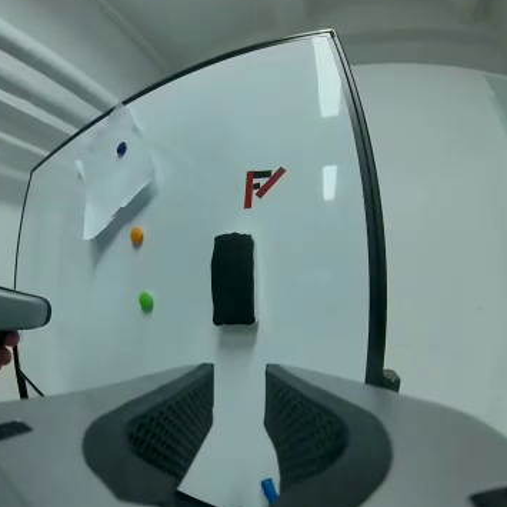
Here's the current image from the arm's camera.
From where this photo was taken, how far away is the black eraser? Use inches. Reply in plain English.
About 10.3 in.
The black eraser length? Use inches. Reply in plain English.
It measures roughly 4.3 in.
